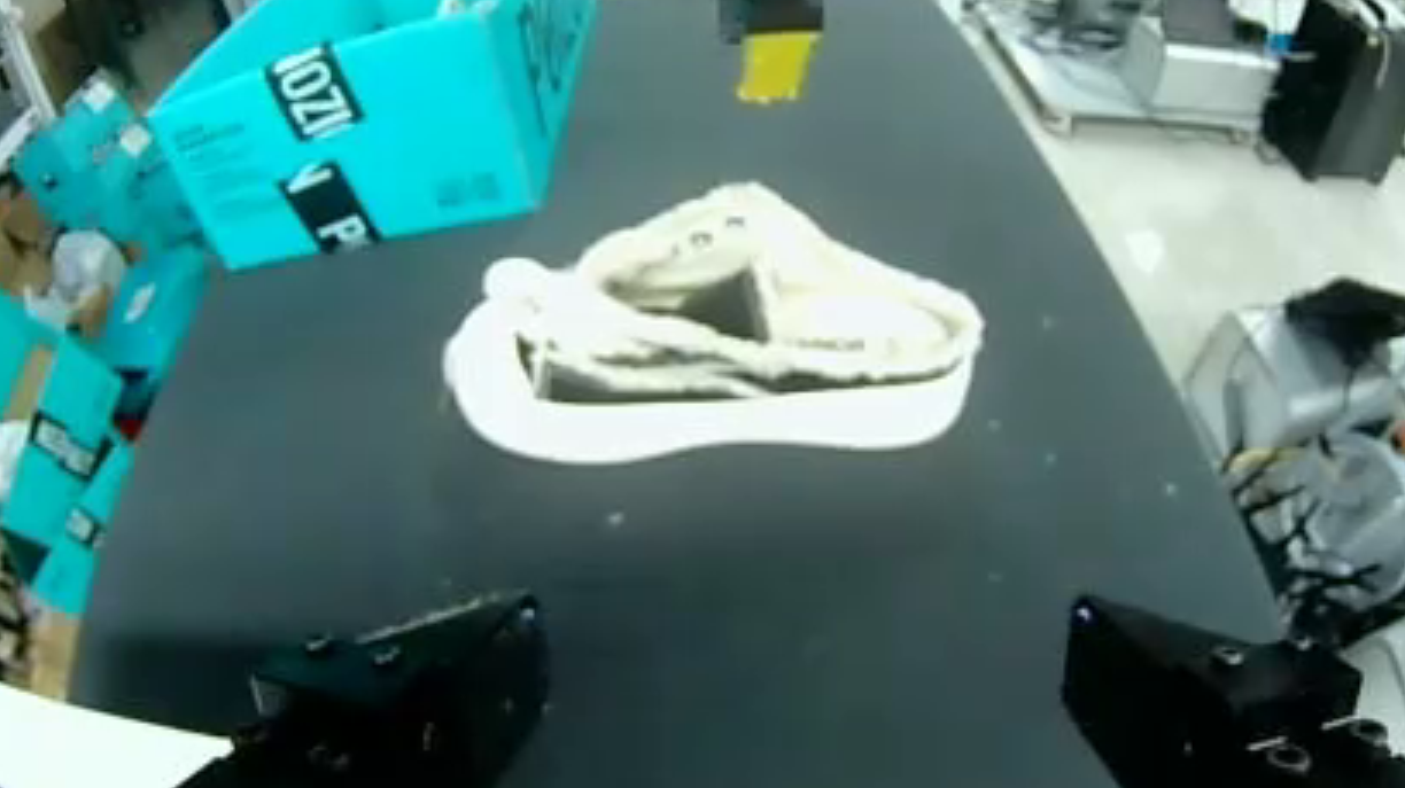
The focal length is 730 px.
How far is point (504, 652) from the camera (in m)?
0.09
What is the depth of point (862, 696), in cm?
28.1
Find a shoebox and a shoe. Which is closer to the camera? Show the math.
Shoebox: pixel (387, 98), depth ~ 38.5 cm
Shoe: pixel (731, 352), depth ~ 28.8 cm
Depths: 28.8 < 38.5
Closer to the camera: shoe
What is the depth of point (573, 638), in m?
0.30
